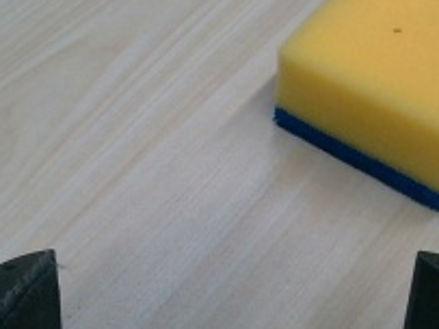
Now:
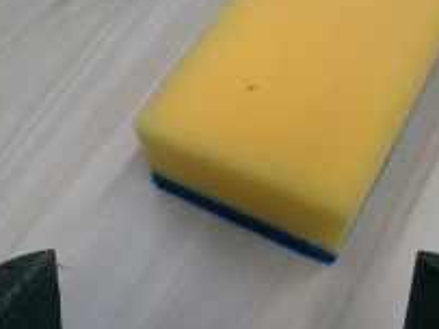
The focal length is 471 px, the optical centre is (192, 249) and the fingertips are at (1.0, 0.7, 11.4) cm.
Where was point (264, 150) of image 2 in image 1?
[407, 87]
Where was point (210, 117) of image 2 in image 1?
[355, 52]
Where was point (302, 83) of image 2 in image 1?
out of view
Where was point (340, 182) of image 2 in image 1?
out of view
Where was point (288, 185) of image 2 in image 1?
[429, 120]
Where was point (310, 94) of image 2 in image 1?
out of view
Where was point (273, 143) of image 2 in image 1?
[416, 82]
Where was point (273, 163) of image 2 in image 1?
[416, 99]
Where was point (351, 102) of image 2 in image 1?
out of view
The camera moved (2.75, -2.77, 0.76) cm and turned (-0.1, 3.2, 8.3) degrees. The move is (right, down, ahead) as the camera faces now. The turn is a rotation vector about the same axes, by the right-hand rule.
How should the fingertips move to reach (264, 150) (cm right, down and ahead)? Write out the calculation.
In image 1: (407, 87)
Lens distortion: small
Corrected for the turn = (407, 87) rotated by (0.1, -3.2, -8.3) degrees = (351, 63)
Disparity in x = 351 − 264 = 87 px
Pixels from centre = 351 − 192 = 159 px
Depth = (focal length × move right − pixels from centre × move ahead) ÷ disparity = (471 × 2.75 − 159 × 0.76) ÷ 87 = (1295.25 − 120.84) ÷ 87 = 1174.41 ÷ 87 = 13.5 cm
Right of the camera = (x − centre x) × depth ÷ focal length = (264 − 192) × 13.5 ÷ 471 = 2.1 cm
Down from the camera = (y − centre y) × depth ÷ focal length = (150 − 249) × 13.5 ÷ 471 = -2.8 cm
Offset = (right, down, depth) − fingertips = (2.1, -2.8, 13.5) − (1.0, 0.7, 11.4) = (1.1, -3.5, 2.1) cm
If I closed now, would that point be between the fingertips? no
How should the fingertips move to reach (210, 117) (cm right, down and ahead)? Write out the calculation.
In image 1: (355, 52)
Lens distortion: small
Corrected for the turn = (355, 52) rotated by (0.1, -3.2, -8.3) degrees = (297, 35)
Disparity in x = 297 − 210 = 87 px
Pixels from centre = 297 − 192 = 105 px
Depth = (focal length × move right − pixels from centre × move ahead) ÷ disparity = (471 × 2.75 − 105 × 0.76) ÷ 87 = (1295.25 − 79.8) ÷ 87 = 1215.45 ÷ 87 = 14.0 cm
Right of the camera = (x − centre x) × depth ÷ focal length = (210 − 192) × 14.0 ÷ 471 = 0.5 cm
Down from the camera = (y − centre y) × depth ÷ focal length = (117 − 249) × 14.0 ÷ 471 = -3.9 cm
Offset = (right, down, depth) − fingertips = (0.5, -3.9, 14.0) − (1.0, 0.7, 11.4) = (-0.5, -4.6, 2.6) cm
If I closed now, would that point be between the fingertips? no
